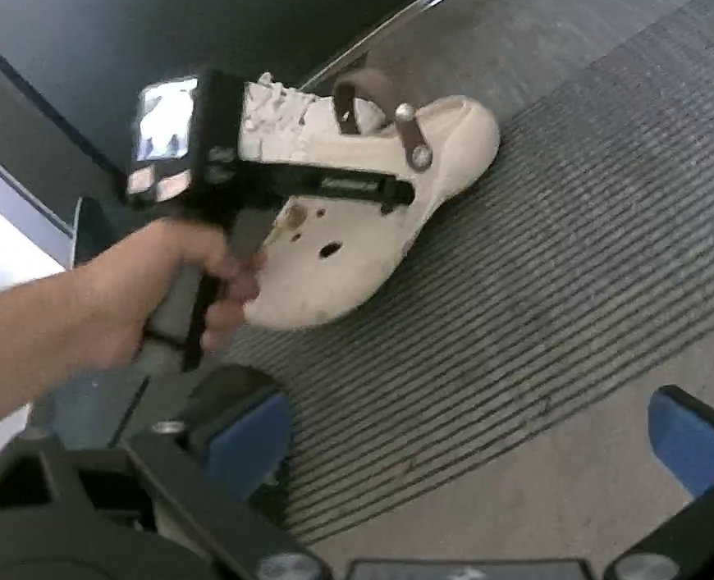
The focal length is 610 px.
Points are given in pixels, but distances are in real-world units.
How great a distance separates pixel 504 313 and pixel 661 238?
11.1cm

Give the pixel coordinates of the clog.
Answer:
(377, 216)

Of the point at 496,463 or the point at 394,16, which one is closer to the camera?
the point at 496,463

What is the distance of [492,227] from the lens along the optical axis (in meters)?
0.442

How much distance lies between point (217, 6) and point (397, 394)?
0.728 meters

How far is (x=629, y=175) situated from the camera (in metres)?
0.381

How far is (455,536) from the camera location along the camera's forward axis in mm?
314

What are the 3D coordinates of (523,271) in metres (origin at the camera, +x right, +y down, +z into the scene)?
(0.110, -0.012, 0.396)

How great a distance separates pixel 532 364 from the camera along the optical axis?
1.139 feet

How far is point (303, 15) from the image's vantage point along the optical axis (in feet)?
2.901

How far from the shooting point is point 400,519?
1.133 ft

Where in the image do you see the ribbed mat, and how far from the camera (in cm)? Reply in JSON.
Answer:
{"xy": [664, 168], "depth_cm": 36.2}

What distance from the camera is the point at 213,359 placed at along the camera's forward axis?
0.610 metres

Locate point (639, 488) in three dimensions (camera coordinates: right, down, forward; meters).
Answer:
(0.131, 0.097, 0.258)

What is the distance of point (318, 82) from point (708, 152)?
0.674 m

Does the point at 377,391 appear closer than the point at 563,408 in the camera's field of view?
No

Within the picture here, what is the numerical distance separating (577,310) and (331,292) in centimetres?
17.9

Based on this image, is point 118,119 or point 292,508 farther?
point 118,119

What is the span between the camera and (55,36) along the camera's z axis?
871 mm
